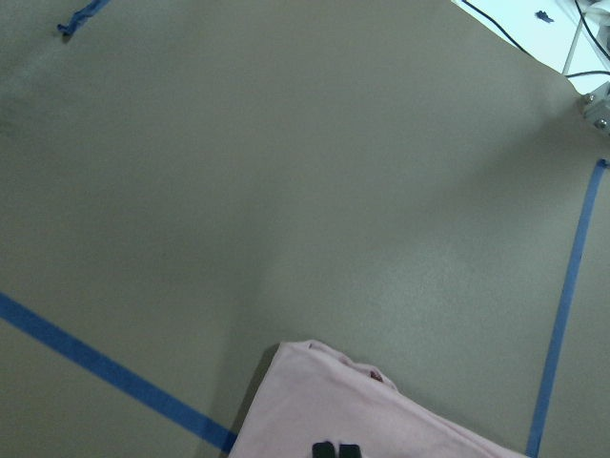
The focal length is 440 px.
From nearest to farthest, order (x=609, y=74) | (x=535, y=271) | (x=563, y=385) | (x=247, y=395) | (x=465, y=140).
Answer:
(x=247, y=395) → (x=563, y=385) → (x=535, y=271) → (x=465, y=140) → (x=609, y=74)

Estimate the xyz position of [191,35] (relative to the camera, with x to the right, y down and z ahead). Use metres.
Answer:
(-0.080, -0.137, 0.311)

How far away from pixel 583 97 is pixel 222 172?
348mm

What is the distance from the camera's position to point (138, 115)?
28.0 cm

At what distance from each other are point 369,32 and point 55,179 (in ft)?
0.856

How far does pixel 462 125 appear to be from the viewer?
1.191 ft

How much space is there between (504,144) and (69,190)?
12.88 inches

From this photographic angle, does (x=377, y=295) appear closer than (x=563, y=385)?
Yes

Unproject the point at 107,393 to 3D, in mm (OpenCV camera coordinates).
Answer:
(-101, 83, 226)

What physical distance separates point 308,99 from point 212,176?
3.79 inches

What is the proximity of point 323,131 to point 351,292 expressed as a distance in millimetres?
118

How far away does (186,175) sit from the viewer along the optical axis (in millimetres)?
277

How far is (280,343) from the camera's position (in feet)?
0.852

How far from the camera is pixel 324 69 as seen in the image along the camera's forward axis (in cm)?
33.8

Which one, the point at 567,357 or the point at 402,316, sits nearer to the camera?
the point at 402,316

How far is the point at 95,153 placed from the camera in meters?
0.264

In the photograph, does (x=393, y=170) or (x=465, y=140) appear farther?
(x=465, y=140)

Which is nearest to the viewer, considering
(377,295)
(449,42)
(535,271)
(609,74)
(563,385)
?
(377,295)

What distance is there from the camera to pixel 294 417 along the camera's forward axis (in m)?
0.247

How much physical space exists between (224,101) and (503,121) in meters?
0.237

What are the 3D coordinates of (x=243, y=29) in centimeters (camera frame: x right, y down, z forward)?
(-4.6, -14.9, 32.7)

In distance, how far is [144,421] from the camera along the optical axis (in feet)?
0.745

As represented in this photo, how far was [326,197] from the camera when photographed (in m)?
0.303
